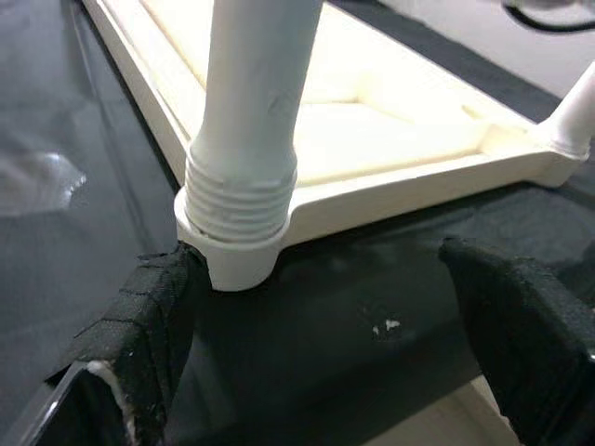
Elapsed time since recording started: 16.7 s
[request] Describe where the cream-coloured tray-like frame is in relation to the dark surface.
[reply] The cream-coloured frame is resting on the dark surface.
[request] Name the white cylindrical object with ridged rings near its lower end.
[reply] A white plastic post or leg
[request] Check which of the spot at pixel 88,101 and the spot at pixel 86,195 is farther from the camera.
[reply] spot at pixel 88,101
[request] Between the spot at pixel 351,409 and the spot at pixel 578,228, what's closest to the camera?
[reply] spot at pixel 351,409
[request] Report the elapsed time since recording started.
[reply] The elapsed time since recording started is 16.7 s.
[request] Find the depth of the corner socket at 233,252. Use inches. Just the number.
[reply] 6.1
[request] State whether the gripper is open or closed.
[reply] The gripper is open.
